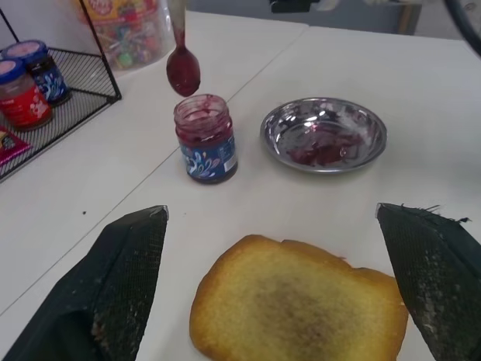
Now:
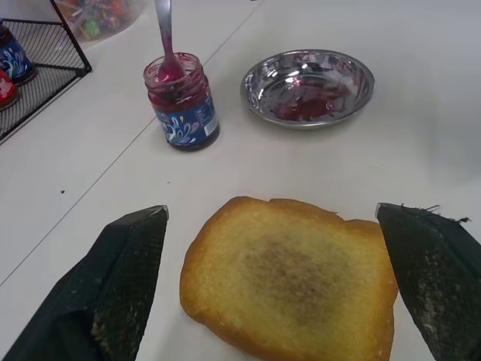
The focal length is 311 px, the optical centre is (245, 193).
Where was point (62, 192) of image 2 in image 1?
[83, 212]
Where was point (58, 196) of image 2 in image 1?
[79, 217]
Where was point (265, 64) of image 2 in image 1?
[285, 108]
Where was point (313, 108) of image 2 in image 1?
[328, 153]
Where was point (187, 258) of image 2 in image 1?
[199, 291]
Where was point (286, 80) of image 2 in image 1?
[304, 124]
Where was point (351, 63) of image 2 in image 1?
[366, 114]
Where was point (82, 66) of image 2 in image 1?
[113, 94]
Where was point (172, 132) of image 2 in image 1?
[194, 165]
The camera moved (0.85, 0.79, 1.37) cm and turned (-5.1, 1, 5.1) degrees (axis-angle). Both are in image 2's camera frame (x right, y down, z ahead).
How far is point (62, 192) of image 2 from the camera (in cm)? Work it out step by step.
In image 1: (83, 212)
Lens distortion: small
Corrected for the turn = (83, 212) rotated by (5.1, -1, -5.1) degrees = (78, 199)
Shift in x = 78 - 62 = 16 px
Pixels from centre = 78 - 245 = -167 px
Depth = (focal length * move right - pixels from centre * move ahead) / shift = (311 * 0.85 - (-167) * 1.37) / 16 = (264.35 - (-228.79)) / 16 = 493.14 / 16 = 30.8 cm
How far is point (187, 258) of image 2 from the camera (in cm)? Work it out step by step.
In image 1: (199, 291)
Lens distortion: small
Corrected for the turn = (199, 291) rotated by (5.1, -1, -5.1) degrees = (202, 265)
Shift in x = 202 - 187 = 15 px
Pixels from centre = 202 - 245 = -43 px
Depth = (focal length * move right - pixels from centre * move ahead) / shift = (311 * 0.85 - (-43) * 1.37) / 15 = (264.35 - (-58.91)) / 15 = 323.26 / 15 = 21.6 cm
